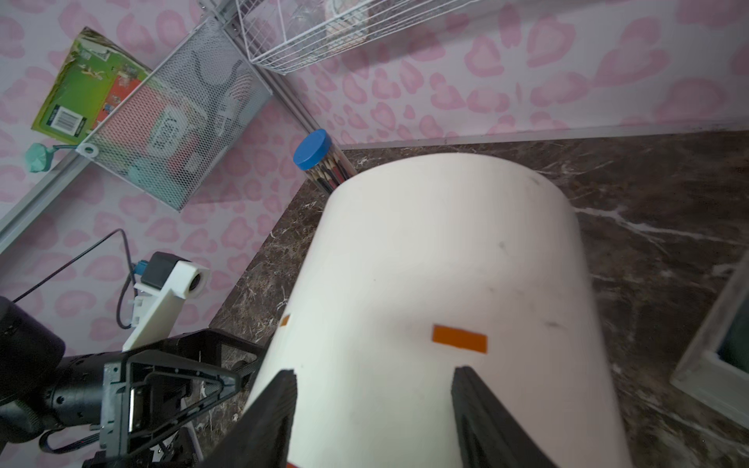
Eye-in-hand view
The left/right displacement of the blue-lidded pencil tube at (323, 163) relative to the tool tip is 8 cm left.
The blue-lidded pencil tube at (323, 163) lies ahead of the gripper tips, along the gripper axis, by 34 cm.
